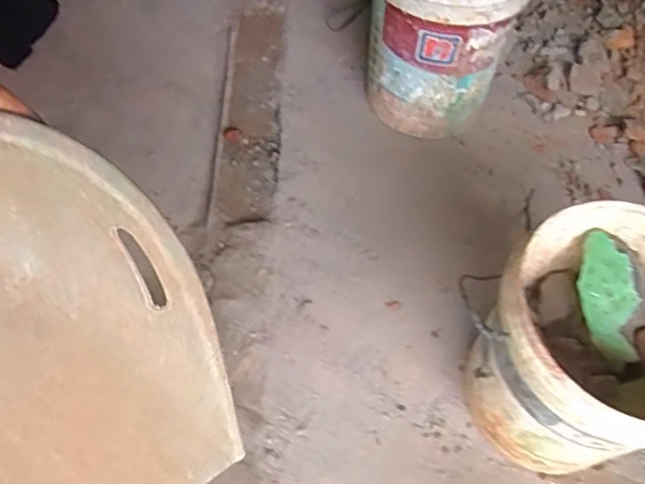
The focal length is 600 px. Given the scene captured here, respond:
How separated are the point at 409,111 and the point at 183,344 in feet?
2.659

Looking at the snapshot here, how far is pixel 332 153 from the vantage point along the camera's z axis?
1237 millimetres

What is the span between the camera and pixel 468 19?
978 millimetres

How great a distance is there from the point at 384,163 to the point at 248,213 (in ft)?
0.988

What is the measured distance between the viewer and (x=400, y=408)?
3.250 ft

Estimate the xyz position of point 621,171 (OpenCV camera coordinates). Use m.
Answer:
(0.636, -0.149, 1.237)

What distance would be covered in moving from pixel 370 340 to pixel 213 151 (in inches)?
20.46

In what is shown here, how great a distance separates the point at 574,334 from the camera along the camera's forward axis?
34.25 inches

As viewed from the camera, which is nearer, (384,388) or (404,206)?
(384,388)

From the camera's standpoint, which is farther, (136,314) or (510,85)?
(510,85)

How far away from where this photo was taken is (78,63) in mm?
1429

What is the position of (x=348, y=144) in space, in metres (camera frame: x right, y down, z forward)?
(0.055, -0.206, 1.248)

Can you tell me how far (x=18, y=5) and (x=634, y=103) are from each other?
146.6 cm

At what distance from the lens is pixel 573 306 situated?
888 mm

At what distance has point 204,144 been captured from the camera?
1.279 m

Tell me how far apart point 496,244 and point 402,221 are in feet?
0.608

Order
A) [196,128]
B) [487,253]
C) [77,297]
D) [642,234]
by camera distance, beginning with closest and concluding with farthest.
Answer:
[77,297] < [642,234] < [487,253] < [196,128]

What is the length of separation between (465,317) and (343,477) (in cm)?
34.6

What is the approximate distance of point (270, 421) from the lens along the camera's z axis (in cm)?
95.9

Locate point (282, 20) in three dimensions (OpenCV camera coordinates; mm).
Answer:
(-95, -536, 1438)

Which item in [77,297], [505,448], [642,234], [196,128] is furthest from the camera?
[196,128]

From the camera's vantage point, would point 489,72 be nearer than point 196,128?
Yes

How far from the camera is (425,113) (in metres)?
1.204
